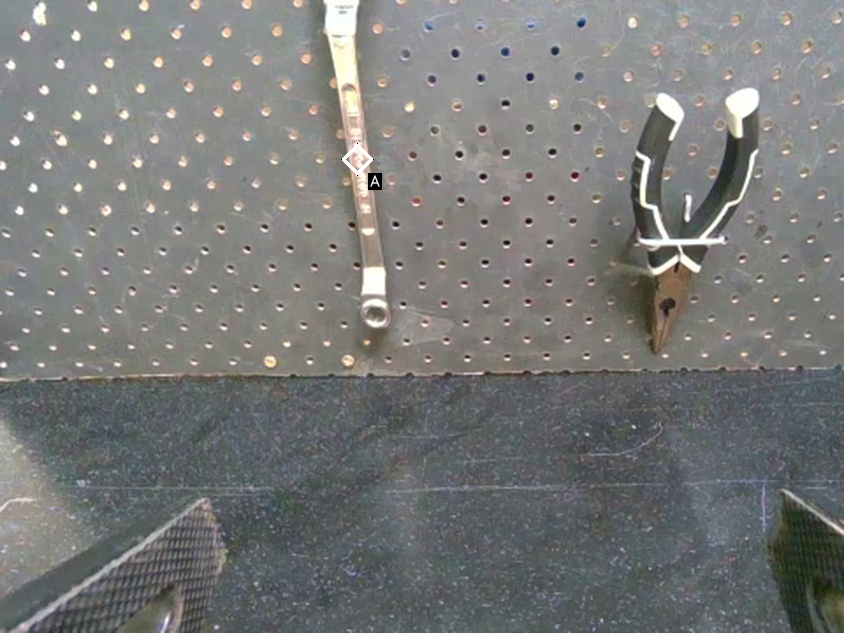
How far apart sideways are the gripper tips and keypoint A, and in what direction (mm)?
left 80
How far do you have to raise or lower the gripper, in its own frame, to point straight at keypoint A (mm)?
up 15
